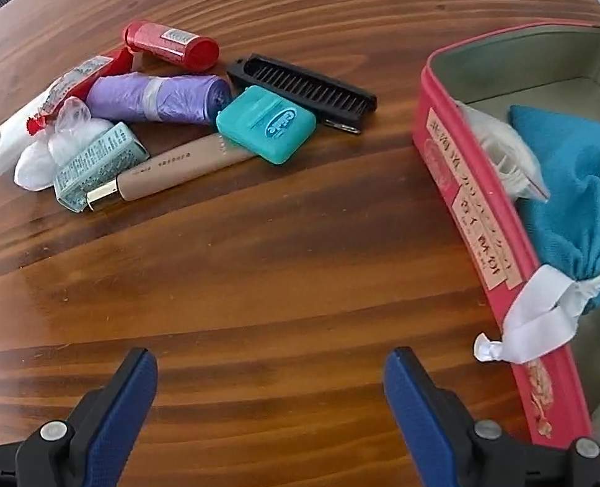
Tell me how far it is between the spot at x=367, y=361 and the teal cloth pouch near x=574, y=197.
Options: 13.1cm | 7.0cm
13.1cm
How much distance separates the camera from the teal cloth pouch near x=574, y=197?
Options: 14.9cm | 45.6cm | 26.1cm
14.9cm
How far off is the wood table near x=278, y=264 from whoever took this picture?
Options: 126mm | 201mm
201mm
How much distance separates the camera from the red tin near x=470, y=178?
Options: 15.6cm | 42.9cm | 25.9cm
15.6cm
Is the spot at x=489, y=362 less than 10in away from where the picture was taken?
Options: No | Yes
Yes
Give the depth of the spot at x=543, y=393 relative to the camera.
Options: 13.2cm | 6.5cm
13.2cm
